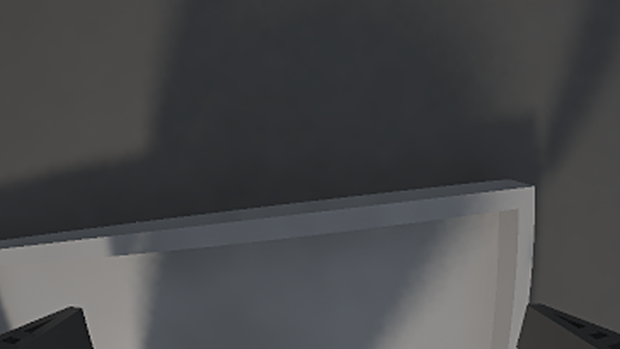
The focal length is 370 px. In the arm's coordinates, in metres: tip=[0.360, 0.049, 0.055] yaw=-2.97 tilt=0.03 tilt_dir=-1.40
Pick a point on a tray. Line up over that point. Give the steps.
Tray: at (302, 348)
Going straight down, the gripper lands at: (304, 296)
Offset right in the image ~ -0.001 m
Offset up in the image ~ -0.018 m
Image right, in the arm's axes = (cos(yaw), sin(yaw)) = (cos(-2.97), sin(-2.97)) = (-0.985, -0.171)
Image up, in the arm's axes = (-sin(yaw), cos(yaw)) = (0.171, -0.985)
Move = offset right * image right + offset up * image up = -0.001 * (-0.985, -0.171) + (-0.018) * (0.171, -0.985) = (-0.002, 0.018) m
New position = tip + move = (0.360, 0.049) + (-0.002, 0.018) = (0.358, 0.067) m
Length of the move = sqrt((-0.002)**2 + 0.018**2) = 0.018 m
Lined up before the move (within 0.02 m)? 0.018 < 0.02, so yes
